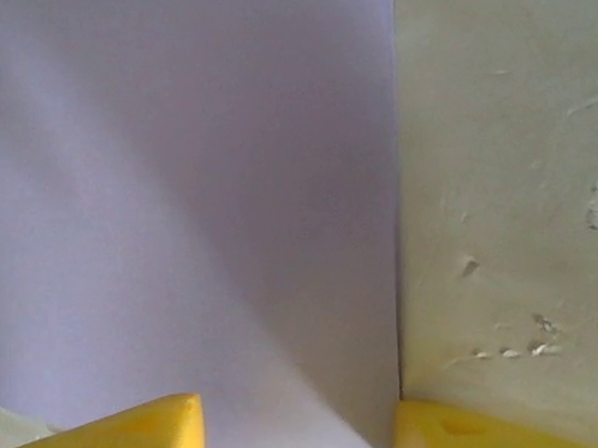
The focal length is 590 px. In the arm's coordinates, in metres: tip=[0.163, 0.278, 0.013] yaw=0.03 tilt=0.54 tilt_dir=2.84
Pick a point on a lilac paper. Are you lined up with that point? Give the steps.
Lilac paper: pixel (157, 12)
Spot straight below the gripper: (318, 403)
Offset right in the image ≈ -0.028 m
Offset up in the image ≈ 0.063 m
Image right, in the arm's axes = (cos(yaw), sin(yaw)) = (cos(0.03), sin(0.03)) = (1.000, 0.030)
Image up, in the arm's axes = (-sin(yaw), cos(yaw)) = (-0.030, 1.000)
Move = offset right · image right + offset up · image up = -0.028 · (1.000, 0.030) + 0.063 · (-0.030, 1.000) = (-0.030, 0.062) m
Target = tip + move = (0.163, 0.278) + (-0.030, 0.062) = (0.133, 0.340) m
Distance to move = √((-0.030)² + 0.062²) = 0.069 m
Lined up (within 0.02 m)? 0.069 ≥ 0.02, so no
